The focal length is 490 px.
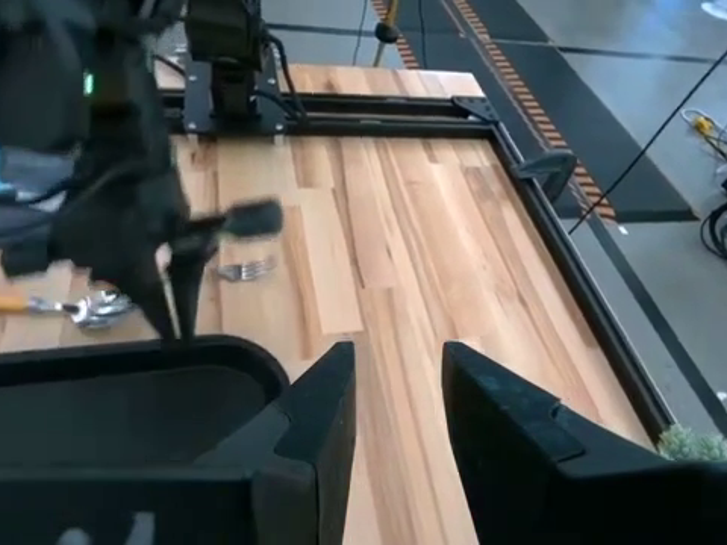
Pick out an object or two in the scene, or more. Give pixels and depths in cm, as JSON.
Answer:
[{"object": "red-orange handle", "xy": [241, 271], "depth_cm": 50.5}]

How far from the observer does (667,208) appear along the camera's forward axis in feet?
7.051

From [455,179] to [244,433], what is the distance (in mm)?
630

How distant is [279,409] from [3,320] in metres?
0.470

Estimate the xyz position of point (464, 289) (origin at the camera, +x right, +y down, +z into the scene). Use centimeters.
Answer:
(11.1, 1.9, 54.4)

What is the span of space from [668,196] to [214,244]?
241.1 cm

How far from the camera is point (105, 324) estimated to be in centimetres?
43.9

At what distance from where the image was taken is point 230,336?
17.01 inches

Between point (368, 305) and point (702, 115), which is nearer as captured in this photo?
point (368, 305)

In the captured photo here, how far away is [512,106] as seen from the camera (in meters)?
2.444

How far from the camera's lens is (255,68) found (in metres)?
0.589

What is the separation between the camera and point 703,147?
2.535 m

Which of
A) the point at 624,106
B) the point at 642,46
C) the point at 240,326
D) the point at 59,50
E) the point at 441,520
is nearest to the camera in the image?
the point at 59,50

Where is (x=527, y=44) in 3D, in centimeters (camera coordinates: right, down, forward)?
(98.2, -136.2, 292.7)

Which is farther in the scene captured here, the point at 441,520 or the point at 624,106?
the point at 624,106

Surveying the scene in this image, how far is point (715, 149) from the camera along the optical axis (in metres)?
2.540

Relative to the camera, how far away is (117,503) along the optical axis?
34 millimetres

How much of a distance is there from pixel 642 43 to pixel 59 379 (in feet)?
12.746
